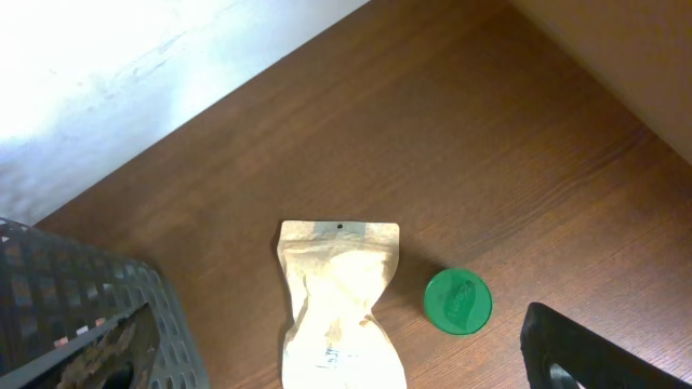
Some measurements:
Along the tool axis, the green-lidded jar sits beyond the tool tip by 201 mm.
The side of the gripper that the green-lidded jar is on is the right.
The cream pouch lies roughly 327 mm from the fingertips.
